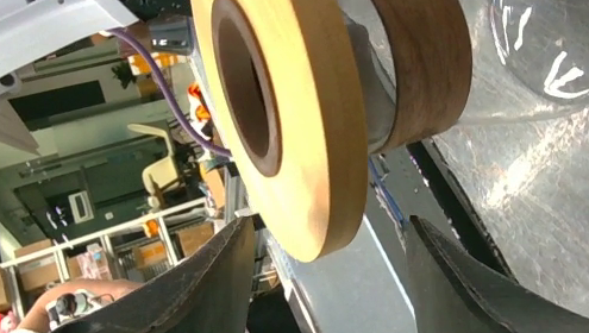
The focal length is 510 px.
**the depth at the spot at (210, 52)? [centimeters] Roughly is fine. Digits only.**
21

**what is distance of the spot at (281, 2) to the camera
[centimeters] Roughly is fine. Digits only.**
12

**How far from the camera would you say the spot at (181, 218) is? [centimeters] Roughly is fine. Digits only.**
401

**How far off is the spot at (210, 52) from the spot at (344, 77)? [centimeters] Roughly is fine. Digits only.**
10

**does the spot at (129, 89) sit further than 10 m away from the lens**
No.

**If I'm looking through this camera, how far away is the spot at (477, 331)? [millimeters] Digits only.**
76

